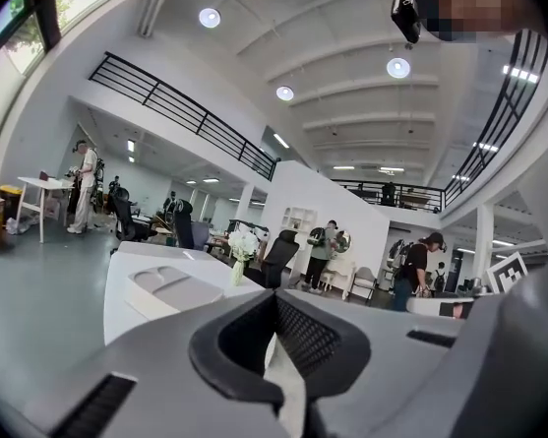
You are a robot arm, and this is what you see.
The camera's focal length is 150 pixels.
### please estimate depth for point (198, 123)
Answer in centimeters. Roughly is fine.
Approximately 312 centimeters

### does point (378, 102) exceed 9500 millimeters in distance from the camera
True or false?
False

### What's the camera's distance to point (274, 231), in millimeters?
Approximately 4715 millimeters

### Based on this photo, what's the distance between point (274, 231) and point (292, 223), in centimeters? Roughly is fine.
Approximately 66 centimeters

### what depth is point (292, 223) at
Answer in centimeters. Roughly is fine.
Approximately 441 centimeters

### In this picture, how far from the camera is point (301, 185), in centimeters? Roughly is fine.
Approximately 463 centimeters

